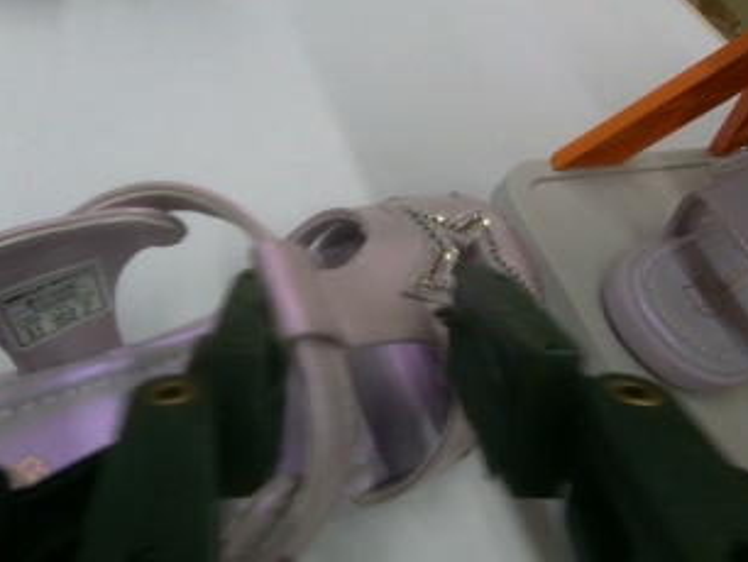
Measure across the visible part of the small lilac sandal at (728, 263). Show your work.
True size ≈ 6.6 cm
Endpoints: (713, 174), (747, 377)
Size in the image = sqrt((747 - 713)^2 + (377 - 174)^2) = 206 px
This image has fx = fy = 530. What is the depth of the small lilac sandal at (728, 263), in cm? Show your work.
Depth = focal length * true size / size in the image = 530 * 6.6 / 206 = 17.0 cm
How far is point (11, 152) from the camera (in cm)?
16.2
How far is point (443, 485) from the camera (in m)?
0.145
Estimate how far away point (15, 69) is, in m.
0.179
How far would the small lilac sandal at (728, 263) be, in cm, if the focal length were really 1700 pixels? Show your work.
Depth = focal length * true size / size in the image = 1700 * 6.6 / 206 = 54.5 cm
